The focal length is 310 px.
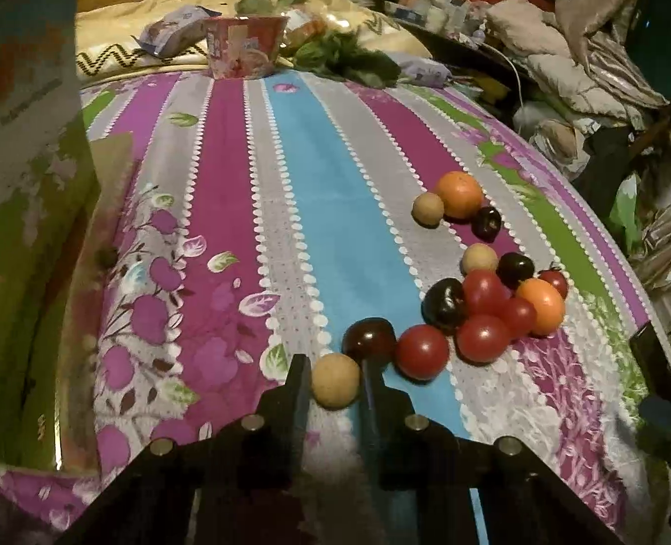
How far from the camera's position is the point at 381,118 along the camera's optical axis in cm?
32.6

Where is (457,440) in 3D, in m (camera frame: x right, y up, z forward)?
(0.031, -0.043, 0.065)

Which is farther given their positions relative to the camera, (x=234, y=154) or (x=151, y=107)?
(x=151, y=107)

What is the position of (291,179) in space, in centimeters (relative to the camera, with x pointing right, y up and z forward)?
(-3.3, 7.0, 22.3)

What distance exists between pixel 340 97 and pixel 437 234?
9.99 inches

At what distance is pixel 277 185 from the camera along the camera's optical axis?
21.5 centimetres

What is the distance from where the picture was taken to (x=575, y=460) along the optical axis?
0.118m

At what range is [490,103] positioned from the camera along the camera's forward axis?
1.082 metres

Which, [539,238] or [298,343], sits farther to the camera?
[539,238]

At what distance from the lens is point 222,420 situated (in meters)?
0.112

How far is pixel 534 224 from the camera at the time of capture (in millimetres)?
251

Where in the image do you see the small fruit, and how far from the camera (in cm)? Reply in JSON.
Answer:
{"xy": [335, 380], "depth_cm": 12.1}

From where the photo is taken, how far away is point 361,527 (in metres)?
0.094

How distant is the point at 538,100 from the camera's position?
3.211 ft

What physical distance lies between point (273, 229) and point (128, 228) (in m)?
0.092

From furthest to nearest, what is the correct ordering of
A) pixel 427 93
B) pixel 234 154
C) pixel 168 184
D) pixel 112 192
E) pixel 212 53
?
pixel 427 93 > pixel 212 53 > pixel 234 154 > pixel 168 184 > pixel 112 192

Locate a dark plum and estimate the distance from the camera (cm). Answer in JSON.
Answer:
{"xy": [369, 338], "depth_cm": 13.2}

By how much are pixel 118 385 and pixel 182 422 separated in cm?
3.2

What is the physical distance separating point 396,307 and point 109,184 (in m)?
0.200
